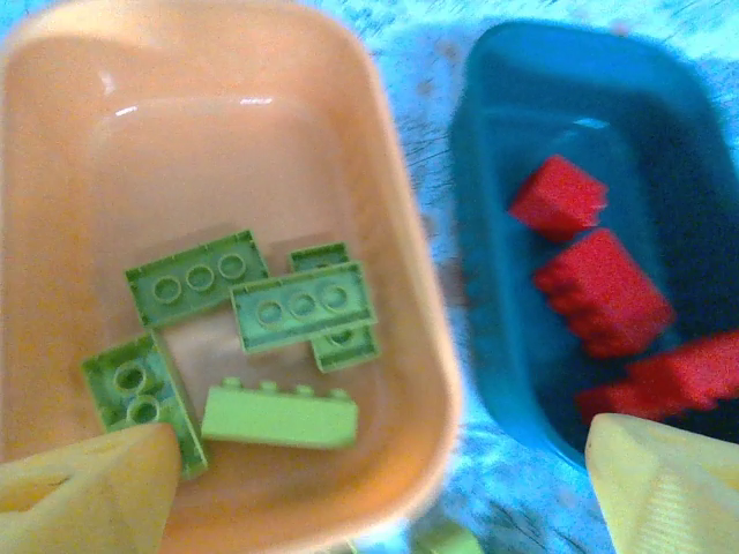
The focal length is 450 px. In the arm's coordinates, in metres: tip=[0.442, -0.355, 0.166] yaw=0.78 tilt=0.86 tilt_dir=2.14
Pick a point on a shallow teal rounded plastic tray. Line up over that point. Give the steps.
Shallow teal rounded plastic tray: at (498, 231)
Spot straight below the gripper: (321, 450)
Offset right in the picture ≈ 0.073 m
Offset up in the picture ≈ 0.094 m
Picture right, in the arm's axes = (cos(yaw), sin(yaw)) = (cos(0.78), sin(0.78)) = (0.711, 0.703)
Picture up, in the arm's axes = (-sin(yaw), cos(yaw)) = (-0.703, 0.711)
Move = offset right * picture right + offset up * picture up = 0.073 * (0.711, 0.703) + 0.094 * (-0.703, 0.711) = (-0.014, 0.118) m
Target = tip + move = (0.442, -0.355) + (-0.014, 0.118) = (0.428, -0.237) m
Distance to move = sqrt((-0.014)^2 + 0.118^2) = 0.119 m
Lined up to begin with (within 0.02 m)? 0.119 >= 0.02, so no
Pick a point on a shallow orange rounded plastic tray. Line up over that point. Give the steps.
Shallow orange rounded plastic tray: at (208, 139)
Spot straight below the gripper: (321, 450)
Offset right in the picture ≈ -0.068 m
Offset up in the picture ≈ 0.167 m
Picture right, in the arm's axes = (cos(yaw), sin(yaw)) = (cos(0.78), sin(0.78)) = (0.711, 0.703)
Picture up, in the arm's axes = (-sin(yaw), cos(yaw)) = (-0.703, 0.711)
Move = offset right * picture right + offset up * picture up = -0.068 * (0.711, 0.703) + 0.167 * (-0.703, 0.711) = (-0.166, 0.071) m
Target = tip + move = (0.442, -0.355) + (-0.166, 0.071) = (0.276, -0.284) m
Distance to move = sqrt((-0.166)^2 + 0.071^2) = 0.181 m
Lined up to begin with (within 0.02 m)? 0.181 >= 0.02, so no
